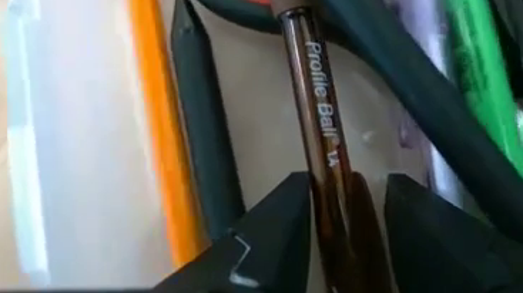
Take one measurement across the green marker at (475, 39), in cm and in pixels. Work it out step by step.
Actual size ≈ 1.1 cm
Endpoints: (452, 46), (496, 34)
Size in pixels = √((496 − 452)² + (46 − 34)²) = 46 px
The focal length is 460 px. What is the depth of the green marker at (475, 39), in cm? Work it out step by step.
Distance = focal length × actual size ÷ size in pixels = 460 × 1.1 ÷ 46 = 11.0 cm
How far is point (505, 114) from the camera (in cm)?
10.5
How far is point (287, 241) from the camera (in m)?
0.07
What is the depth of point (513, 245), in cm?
7.0
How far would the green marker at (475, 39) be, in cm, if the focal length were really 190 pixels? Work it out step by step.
Distance = focal length × actual size ÷ size in pixels = 190 × 1.1 ÷ 46 = 4.5 cm
